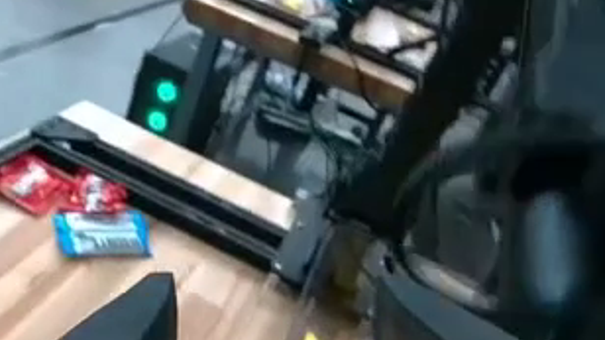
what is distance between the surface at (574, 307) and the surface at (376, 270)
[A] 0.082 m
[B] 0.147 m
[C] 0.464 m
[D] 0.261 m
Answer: C
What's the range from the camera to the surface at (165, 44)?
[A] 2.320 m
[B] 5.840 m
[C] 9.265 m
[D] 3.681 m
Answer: A
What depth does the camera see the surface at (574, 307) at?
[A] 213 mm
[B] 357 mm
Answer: A
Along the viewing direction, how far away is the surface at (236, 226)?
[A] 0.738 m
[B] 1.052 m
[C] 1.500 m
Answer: A
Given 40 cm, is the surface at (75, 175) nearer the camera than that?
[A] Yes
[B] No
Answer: B
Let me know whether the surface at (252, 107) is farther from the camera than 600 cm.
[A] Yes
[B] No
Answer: B
